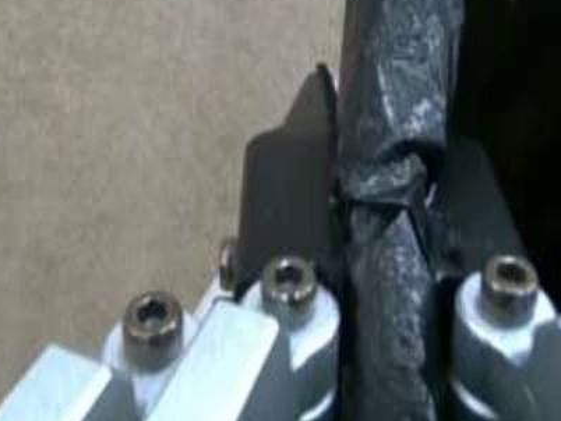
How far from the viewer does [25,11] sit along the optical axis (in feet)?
1.963

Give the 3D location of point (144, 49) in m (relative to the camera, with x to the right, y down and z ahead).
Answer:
(-0.122, -0.111, 0.615)

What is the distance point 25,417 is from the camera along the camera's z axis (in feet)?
0.260

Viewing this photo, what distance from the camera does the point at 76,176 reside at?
0.556m

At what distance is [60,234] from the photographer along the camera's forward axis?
536 mm

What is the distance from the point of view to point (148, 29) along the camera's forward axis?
0.624m

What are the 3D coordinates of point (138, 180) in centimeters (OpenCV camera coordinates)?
(-11.6, -2.0, 56.8)

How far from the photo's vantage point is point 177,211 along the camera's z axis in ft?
1.859

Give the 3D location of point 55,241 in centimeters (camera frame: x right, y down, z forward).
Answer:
(-17.2, 1.7, 53.2)

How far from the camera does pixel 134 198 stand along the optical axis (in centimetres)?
56.1

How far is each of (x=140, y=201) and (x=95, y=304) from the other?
2.92 inches

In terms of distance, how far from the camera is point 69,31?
1.978ft

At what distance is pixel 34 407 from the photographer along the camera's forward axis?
0.081 m
